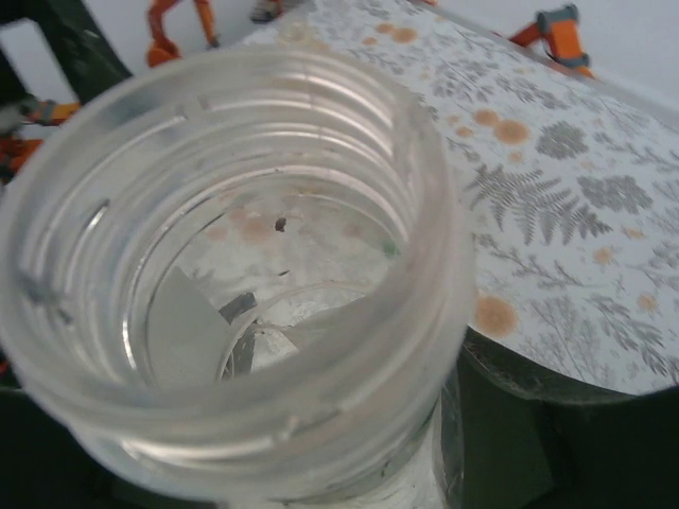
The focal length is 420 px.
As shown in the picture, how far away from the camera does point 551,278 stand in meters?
0.42

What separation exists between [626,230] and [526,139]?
15.9 centimetres

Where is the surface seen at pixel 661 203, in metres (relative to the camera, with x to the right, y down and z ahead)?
(0.342, -0.053, 0.441)

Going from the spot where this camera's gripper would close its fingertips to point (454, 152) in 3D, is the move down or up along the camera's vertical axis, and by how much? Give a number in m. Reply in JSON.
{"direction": "up", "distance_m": 0.146}

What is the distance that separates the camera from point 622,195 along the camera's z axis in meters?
0.45

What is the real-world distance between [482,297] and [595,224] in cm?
15.1

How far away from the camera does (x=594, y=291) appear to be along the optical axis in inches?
15.98

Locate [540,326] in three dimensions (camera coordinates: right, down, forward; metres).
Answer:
(0.191, 0.070, 0.398)

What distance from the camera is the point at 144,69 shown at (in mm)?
729

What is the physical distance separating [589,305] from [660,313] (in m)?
0.06

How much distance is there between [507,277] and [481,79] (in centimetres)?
31.2

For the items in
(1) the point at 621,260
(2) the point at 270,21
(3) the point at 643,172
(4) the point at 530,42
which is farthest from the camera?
(2) the point at 270,21

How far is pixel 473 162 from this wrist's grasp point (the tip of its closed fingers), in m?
0.42

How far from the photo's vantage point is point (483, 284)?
42.9 centimetres

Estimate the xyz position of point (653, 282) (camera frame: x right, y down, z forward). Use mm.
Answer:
(302, 29, 401)

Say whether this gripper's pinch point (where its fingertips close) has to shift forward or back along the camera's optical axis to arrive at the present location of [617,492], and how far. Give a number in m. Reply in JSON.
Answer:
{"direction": "back", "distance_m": 0.116}

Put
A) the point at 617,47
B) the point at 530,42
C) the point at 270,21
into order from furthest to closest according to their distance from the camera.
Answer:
the point at 270,21 → the point at 530,42 → the point at 617,47

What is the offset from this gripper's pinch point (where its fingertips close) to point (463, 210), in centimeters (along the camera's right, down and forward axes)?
(14.1, -6.8, 32.9)

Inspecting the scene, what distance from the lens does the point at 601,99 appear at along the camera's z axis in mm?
528

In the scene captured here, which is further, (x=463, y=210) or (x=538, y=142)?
(x=538, y=142)

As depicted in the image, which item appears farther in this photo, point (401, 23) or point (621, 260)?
point (401, 23)

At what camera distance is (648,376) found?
0.36 m

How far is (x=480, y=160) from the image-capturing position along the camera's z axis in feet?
1.68

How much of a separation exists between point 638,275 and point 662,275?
0.02 meters

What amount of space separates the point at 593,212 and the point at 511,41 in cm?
33.0

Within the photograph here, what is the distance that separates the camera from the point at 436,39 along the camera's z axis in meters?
0.64

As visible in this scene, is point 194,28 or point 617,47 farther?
point 194,28
